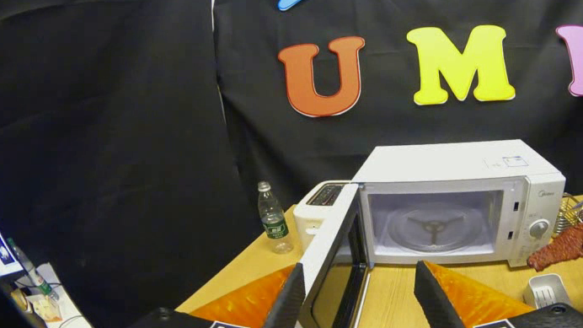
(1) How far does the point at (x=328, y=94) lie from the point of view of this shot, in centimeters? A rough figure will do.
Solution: 85 centimeters
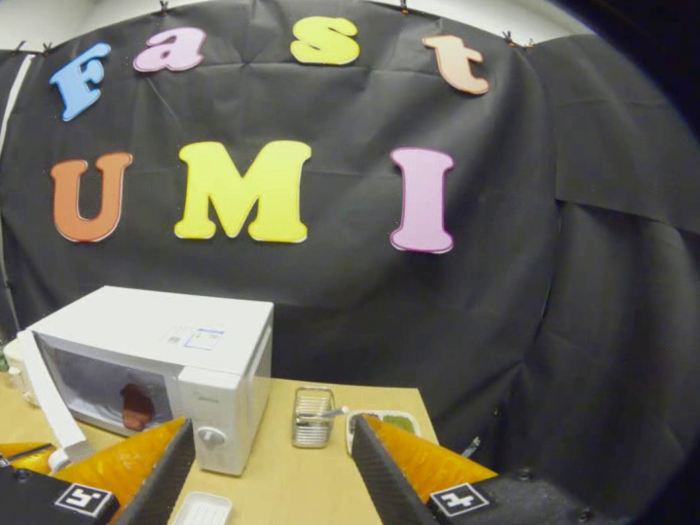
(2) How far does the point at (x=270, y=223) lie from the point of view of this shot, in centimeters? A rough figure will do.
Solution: 77 centimeters
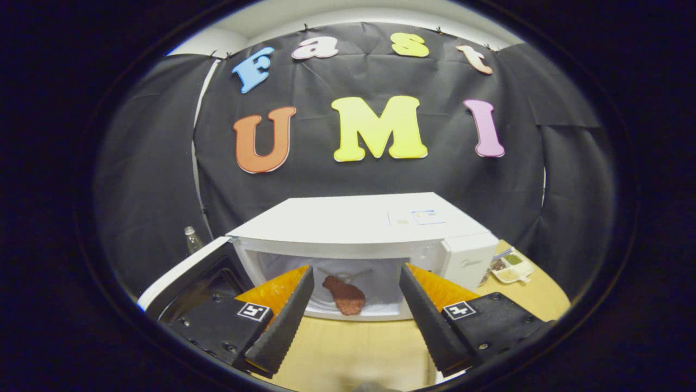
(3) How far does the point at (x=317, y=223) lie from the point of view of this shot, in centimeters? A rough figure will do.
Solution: 27 centimeters
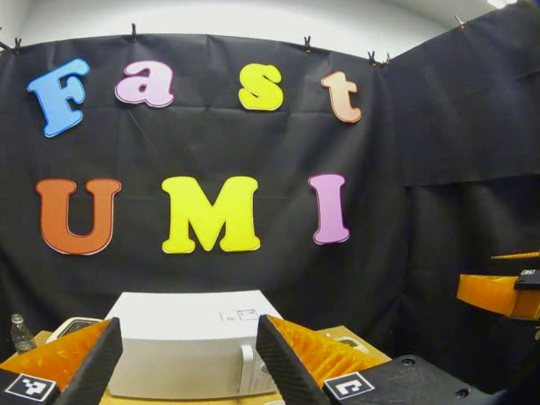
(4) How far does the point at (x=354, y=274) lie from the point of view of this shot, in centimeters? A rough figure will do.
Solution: 108 centimeters
